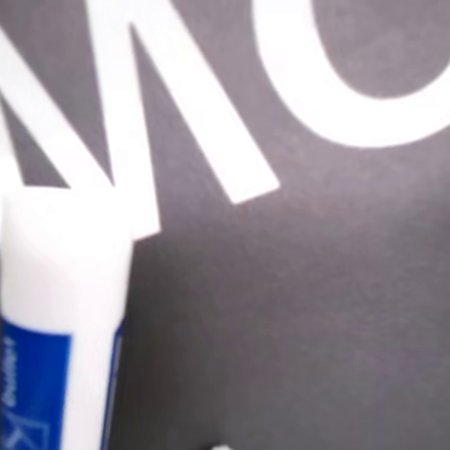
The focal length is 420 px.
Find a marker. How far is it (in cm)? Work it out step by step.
Position in the image: (68, 246)
Endpoints: (2, 371), (115, 371)
Size in pixels = 115 - 2 = 113 px
Physical size ≈ 1.6 cm
Depth = focal length * physical size / size in pixels = 420 * 1.6 / 113 = 5.9 cm
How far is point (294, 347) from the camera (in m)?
0.08
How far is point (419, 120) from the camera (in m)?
0.07
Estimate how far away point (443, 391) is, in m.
0.08
